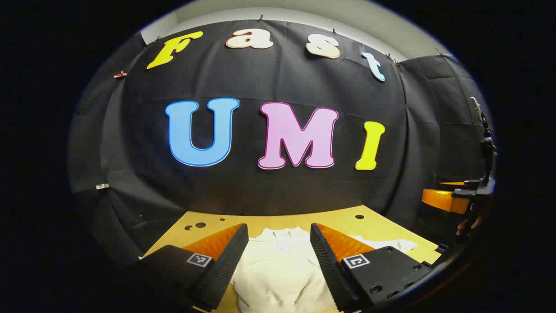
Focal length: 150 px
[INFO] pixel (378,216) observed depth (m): 0.572
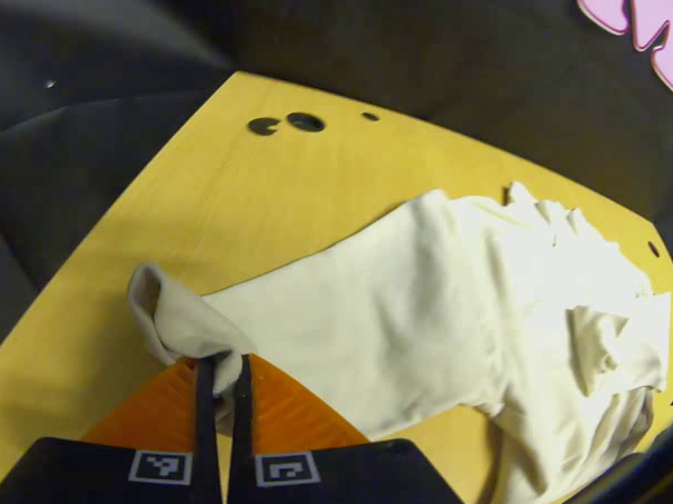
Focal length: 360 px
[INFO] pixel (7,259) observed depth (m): 0.362
